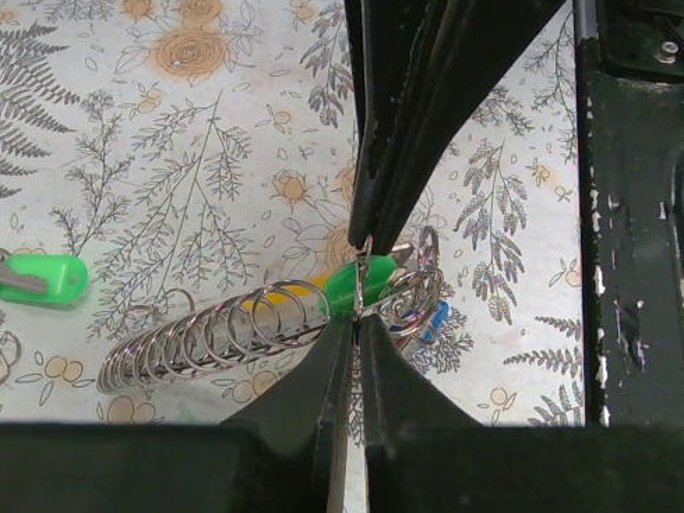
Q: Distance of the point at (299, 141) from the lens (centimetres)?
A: About 29.7 cm.
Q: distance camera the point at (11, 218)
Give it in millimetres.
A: Roughly 271 mm from the viewpoint.
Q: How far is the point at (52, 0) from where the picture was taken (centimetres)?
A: About 34.6 cm.
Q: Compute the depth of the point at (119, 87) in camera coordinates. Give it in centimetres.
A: It's roughly 31.3 cm from the lens.
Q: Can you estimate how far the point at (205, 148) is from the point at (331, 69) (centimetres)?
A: My estimate is 9.0 cm.
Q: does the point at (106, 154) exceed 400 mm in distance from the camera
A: nope
